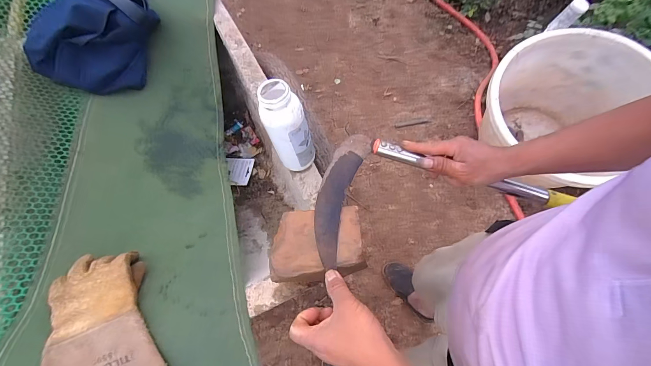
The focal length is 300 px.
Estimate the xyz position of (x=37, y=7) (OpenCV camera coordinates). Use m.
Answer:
(-0.799, -0.485, 0.840)

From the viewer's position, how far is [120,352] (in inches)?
16.05

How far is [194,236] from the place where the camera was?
599mm

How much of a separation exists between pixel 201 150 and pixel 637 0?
1850 mm

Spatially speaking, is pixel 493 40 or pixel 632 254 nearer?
pixel 632 254

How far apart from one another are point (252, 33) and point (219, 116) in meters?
1.116

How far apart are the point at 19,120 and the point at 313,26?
146.2 cm

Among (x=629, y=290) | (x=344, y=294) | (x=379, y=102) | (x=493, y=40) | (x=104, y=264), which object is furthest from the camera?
(x=493, y=40)

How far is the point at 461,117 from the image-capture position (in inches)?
58.03

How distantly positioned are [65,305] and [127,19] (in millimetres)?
680

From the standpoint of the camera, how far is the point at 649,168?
9.17 inches

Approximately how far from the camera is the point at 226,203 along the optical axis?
718 millimetres

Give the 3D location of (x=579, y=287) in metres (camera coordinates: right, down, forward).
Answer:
(0.197, 0.081, 0.235)

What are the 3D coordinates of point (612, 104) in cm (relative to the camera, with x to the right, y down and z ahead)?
(111.5, -30.6, 117.8)

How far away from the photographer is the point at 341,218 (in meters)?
0.433

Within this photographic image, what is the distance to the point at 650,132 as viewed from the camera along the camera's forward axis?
1.117ft

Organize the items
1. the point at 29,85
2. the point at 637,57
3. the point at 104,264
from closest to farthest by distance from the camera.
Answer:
the point at 104,264, the point at 29,85, the point at 637,57

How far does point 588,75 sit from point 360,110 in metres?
0.898

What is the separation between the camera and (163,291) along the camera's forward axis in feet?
1.577

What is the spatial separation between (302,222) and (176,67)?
27.81 inches

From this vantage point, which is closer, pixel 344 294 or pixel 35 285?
pixel 344 294

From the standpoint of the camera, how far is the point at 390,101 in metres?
1.523
